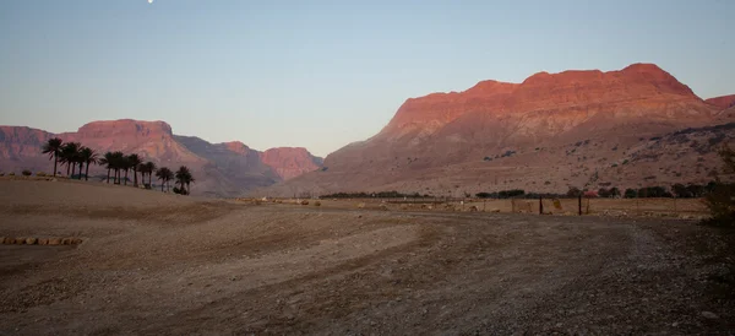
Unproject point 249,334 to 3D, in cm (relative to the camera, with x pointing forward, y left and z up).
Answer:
(976, 238, -335)

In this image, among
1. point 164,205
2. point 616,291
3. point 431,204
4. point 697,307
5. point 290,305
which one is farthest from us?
point 431,204

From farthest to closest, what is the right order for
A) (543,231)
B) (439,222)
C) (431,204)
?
1. (431,204)
2. (439,222)
3. (543,231)

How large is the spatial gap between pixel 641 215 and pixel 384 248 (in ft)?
92.7

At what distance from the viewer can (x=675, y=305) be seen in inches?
320

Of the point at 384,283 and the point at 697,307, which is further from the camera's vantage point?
the point at 384,283

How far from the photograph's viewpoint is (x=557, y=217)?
29797 millimetres

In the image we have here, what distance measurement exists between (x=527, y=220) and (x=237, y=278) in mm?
17647

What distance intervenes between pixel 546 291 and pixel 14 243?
35323 mm

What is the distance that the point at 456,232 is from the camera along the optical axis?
2086 centimetres

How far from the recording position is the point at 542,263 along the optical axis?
13.8 meters

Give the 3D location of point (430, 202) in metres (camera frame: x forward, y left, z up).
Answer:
(65.25, -8.51, -4.71)

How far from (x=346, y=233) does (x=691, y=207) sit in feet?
119

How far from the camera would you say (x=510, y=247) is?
17062 millimetres

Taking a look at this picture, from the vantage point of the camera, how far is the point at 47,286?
56.5ft

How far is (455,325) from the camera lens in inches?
344

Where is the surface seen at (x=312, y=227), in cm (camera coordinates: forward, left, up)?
(2616, 295, -321)

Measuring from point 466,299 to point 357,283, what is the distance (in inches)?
134

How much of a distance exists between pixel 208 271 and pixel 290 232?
29.8 feet

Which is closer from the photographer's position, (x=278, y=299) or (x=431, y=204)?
(x=278, y=299)

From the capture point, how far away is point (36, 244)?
3241 cm

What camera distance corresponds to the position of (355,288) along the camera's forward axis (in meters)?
12.4

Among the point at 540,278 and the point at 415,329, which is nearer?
the point at 415,329
